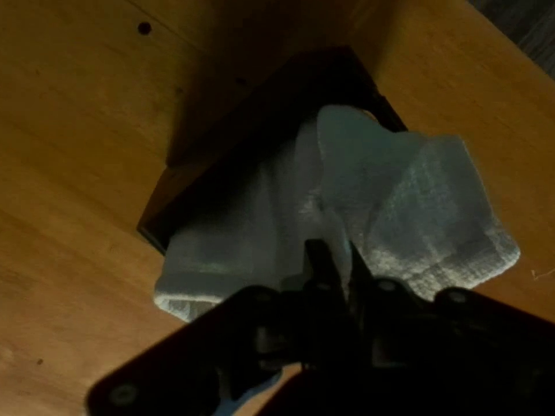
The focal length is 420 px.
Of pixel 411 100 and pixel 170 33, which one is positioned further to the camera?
pixel 411 100

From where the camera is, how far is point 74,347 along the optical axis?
14.73 inches

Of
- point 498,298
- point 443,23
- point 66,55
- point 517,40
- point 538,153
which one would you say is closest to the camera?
point 66,55

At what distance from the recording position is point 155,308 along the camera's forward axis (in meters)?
0.372

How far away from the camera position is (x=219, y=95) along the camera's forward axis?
1.056 feet

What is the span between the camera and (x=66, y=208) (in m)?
0.333

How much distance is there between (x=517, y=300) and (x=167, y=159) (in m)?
0.352

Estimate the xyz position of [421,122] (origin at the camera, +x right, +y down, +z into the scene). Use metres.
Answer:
(0.115, -0.069, 0.349)

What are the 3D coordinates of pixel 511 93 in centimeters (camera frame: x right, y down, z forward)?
(18.6, -9.2, 35.0)

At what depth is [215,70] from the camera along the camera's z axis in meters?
0.316

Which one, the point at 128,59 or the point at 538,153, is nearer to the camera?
the point at 128,59

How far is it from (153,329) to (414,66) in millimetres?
313

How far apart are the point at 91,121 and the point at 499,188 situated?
341 mm

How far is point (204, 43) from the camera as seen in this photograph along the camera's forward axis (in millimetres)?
308

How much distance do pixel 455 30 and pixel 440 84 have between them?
3.9 centimetres

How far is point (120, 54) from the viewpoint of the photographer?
30.3 centimetres

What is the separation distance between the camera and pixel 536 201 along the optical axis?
1.268 feet

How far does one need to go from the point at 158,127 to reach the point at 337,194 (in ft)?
0.652

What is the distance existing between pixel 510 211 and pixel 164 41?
0.323 metres

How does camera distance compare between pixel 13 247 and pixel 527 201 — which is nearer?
pixel 13 247

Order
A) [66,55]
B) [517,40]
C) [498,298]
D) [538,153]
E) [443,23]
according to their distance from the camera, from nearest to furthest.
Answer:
[66,55] → [443,23] → [538,153] → [498,298] → [517,40]

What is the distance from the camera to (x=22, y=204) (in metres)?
0.327

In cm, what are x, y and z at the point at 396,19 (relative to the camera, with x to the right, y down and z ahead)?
(8.8, -14.0, 32.1)
